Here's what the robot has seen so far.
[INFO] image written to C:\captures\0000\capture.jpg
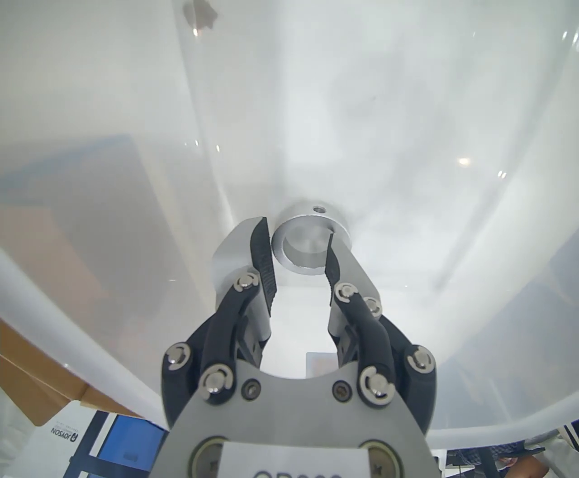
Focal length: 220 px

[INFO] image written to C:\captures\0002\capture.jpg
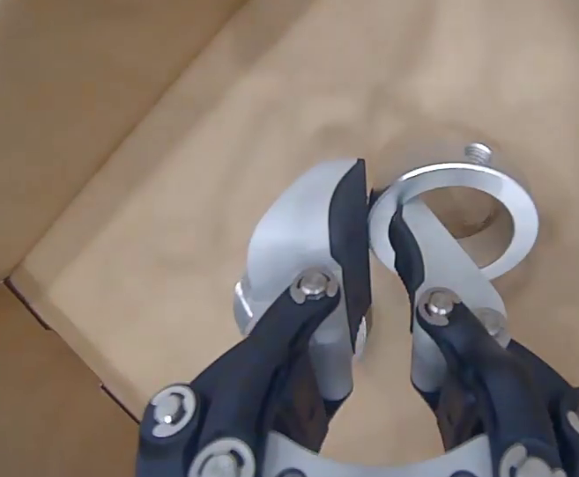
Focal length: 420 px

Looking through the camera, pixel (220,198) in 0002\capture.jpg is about 172 mm away.
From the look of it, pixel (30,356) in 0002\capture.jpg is 228 mm from the camera.
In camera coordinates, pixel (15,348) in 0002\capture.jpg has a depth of 226 mm.
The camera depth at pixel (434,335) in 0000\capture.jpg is 221 mm.
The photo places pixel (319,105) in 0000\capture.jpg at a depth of 103 mm.
